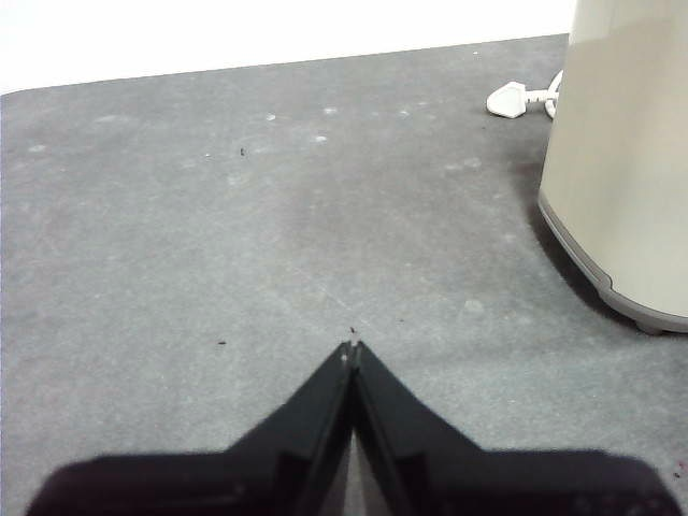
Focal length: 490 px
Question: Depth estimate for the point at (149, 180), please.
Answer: 42.5cm.

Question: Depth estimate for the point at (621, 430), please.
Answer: 21.7cm.

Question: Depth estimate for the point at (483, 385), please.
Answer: 24.0cm.

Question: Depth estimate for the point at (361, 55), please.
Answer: 67.6cm.

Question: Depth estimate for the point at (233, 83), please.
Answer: 61.3cm.

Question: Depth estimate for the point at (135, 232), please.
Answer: 36.2cm.

